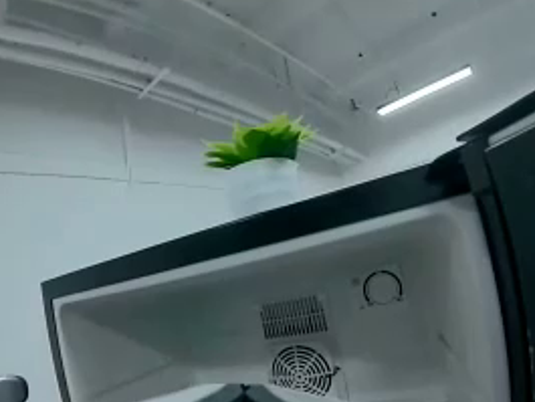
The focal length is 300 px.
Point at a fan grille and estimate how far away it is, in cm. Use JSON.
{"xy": [303, 368], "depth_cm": 37.6}
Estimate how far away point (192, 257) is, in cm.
21.2
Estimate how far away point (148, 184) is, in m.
2.42
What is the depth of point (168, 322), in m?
0.42
